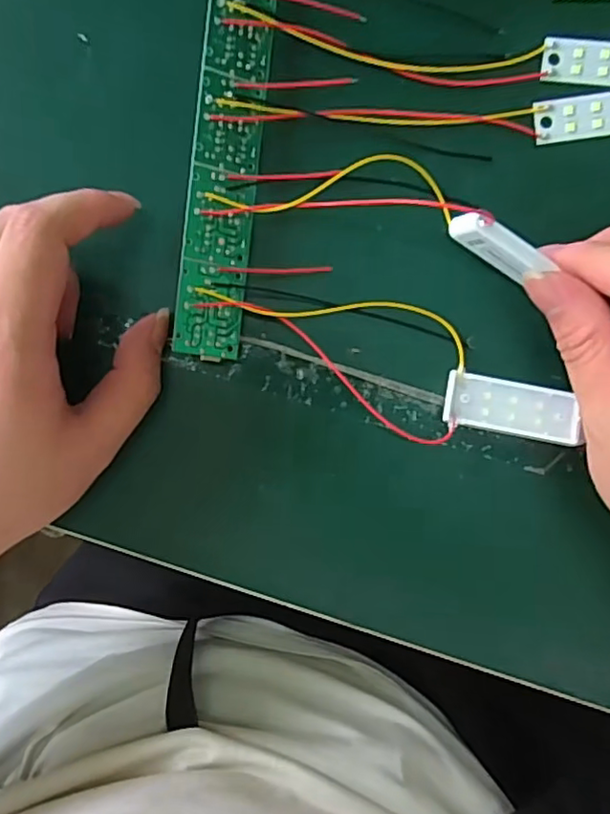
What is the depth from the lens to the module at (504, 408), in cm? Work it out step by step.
Edge pixels: (445, 396), (580, 421)
Real size across the view ≈ 5.3 cm
Apparent size = √((580 − 445)² + (421 − 396)²) = 137 px
Focal length ≈ 600 px
Depth = focal length × real size / apparent size = 600 × 5.3 / 137 = 23.2 cm
